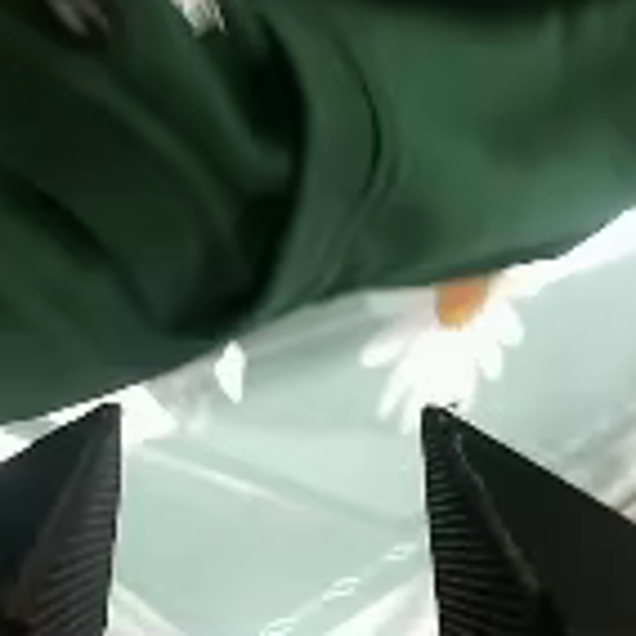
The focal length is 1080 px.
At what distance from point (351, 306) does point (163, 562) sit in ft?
0.322

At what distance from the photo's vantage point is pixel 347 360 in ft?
1.159

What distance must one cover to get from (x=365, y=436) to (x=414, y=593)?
97mm

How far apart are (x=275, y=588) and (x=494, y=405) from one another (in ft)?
0.430

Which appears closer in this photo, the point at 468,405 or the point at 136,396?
the point at 136,396

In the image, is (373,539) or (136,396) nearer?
(136,396)

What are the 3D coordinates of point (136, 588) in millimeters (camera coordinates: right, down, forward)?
(-52, 77, 308)

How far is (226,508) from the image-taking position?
329 millimetres

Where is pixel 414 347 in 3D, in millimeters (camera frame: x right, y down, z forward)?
(34, 10, 382)

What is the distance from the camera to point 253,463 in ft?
1.088

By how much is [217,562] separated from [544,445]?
0.689ft

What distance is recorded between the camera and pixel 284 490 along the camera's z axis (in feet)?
1.144

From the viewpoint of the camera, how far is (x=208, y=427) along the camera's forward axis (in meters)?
0.310

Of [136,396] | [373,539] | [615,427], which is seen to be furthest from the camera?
[615,427]

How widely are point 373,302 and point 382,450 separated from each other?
63mm

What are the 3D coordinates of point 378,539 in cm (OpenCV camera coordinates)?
(2.2, 8.3, 40.6)

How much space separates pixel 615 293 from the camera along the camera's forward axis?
50.1 centimetres

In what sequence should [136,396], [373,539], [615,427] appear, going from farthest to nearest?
[615,427] → [373,539] → [136,396]

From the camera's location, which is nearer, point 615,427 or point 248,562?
point 248,562

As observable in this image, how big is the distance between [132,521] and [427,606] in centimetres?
19.4

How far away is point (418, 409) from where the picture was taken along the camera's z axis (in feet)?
1.308

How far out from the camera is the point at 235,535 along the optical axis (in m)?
0.336

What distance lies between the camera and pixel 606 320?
0.504 metres
